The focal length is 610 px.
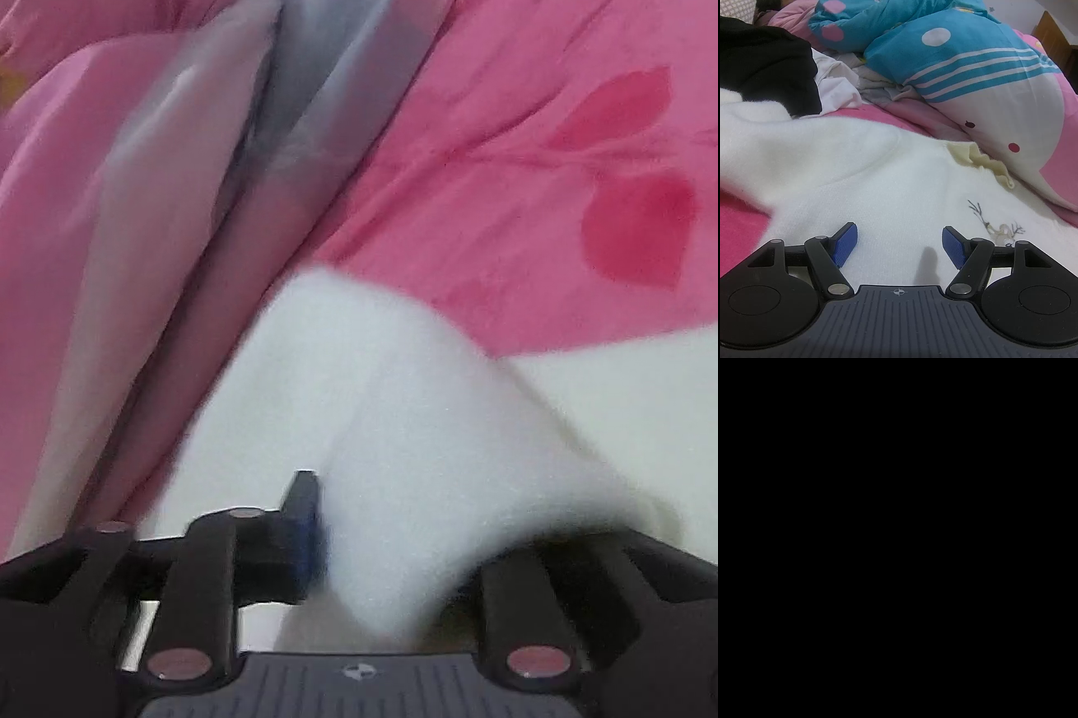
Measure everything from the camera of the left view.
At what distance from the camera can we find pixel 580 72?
217mm

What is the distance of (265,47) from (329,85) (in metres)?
0.047

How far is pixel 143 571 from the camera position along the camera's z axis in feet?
0.280

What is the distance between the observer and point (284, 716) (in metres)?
0.052

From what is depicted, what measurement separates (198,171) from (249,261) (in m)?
0.051

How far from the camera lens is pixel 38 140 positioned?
0.722 ft

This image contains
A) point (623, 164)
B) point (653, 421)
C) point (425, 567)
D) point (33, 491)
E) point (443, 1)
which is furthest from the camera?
point (443, 1)

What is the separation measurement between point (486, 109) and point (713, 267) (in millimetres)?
143

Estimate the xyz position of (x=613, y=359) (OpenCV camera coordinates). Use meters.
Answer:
(0.058, 0.000, 0.132)

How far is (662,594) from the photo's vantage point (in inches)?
2.92

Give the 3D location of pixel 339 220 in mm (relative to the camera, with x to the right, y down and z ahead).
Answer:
(-9, -65, 286)

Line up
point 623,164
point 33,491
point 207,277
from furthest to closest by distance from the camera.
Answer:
point 207,277
point 33,491
point 623,164

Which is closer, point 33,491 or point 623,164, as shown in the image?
point 623,164

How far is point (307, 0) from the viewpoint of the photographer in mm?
326

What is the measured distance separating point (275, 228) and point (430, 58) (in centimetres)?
13.0

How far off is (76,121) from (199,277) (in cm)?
9.6

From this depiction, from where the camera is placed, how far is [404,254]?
0.236 m

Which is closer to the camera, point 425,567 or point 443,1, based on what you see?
point 425,567

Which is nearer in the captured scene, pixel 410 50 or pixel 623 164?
pixel 623 164

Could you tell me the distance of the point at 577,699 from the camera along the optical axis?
56mm

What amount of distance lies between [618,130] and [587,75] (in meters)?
0.043

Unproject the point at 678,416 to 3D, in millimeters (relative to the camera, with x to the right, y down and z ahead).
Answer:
(66, 12, 114)

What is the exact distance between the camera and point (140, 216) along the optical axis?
249 mm
